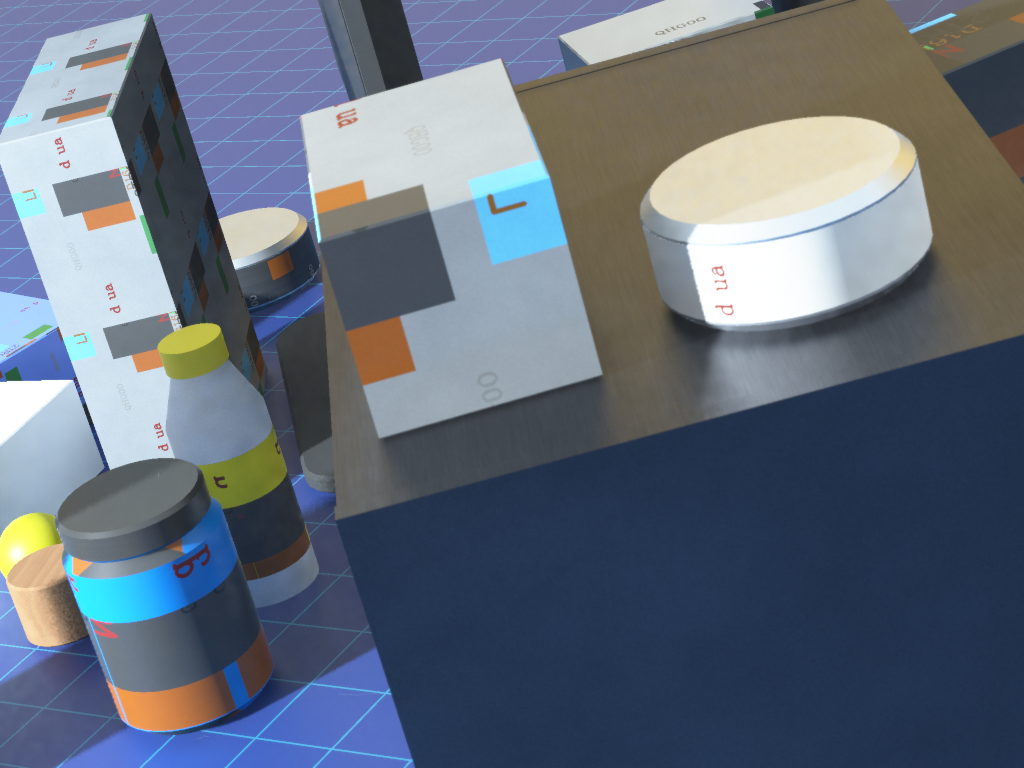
Camera-to-can at column 787, row 223 range?
0.79 m
What's the distance to the box at column 121, row 225 from the camera position?
1.32 m
Seen from the camera, which is farther off, point column 899, row 472 or the bottle at column 237, row 461?
the bottle at column 237, row 461
Camera distance of the cylinder at column 46, row 599?
1.29 m
Nearer to camera: point column 255, row 287, or point column 930, row 690?
point column 930, row 690
Check whether point column 194, row 498 lies at a greater depth than point column 370, row 27. Answer yes or no.
no
In this picture, how far from the camera is point column 155, row 507?
1.16 m
